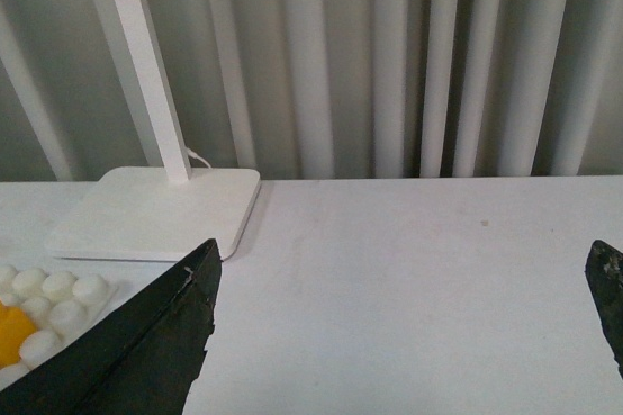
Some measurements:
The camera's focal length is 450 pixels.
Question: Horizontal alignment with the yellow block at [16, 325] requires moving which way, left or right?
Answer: Left

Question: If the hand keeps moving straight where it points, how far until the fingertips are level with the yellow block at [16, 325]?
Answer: 6.4 in

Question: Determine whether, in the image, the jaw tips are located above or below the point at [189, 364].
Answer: Above

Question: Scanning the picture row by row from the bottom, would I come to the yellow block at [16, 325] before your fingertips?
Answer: Yes

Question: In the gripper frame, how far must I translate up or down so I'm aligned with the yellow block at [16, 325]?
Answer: Down: 9.1 in

